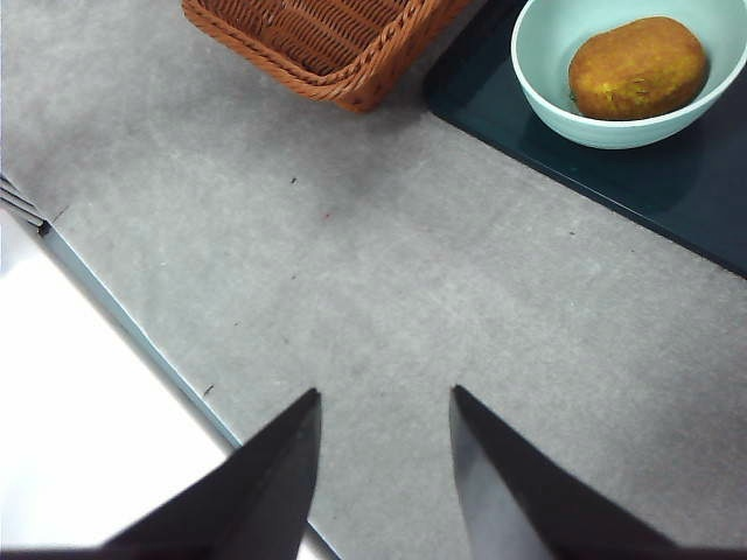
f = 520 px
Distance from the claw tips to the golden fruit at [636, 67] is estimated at 25.6 cm.
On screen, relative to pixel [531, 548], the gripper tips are higher.
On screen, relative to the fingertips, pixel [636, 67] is higher.
